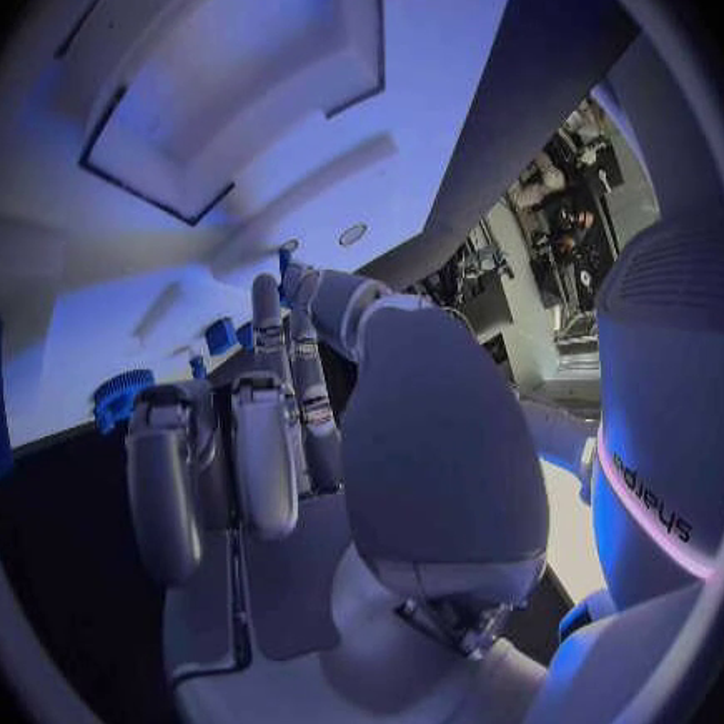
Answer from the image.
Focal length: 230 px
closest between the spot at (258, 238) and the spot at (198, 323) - The spot at (258, 238)
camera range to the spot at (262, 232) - 3.9 inches
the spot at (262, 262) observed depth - 4.8 inches
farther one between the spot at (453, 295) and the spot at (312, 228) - The spot at (453, 295)
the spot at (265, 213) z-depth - 3.5 inches
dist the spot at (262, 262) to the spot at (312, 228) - 1.3 inches
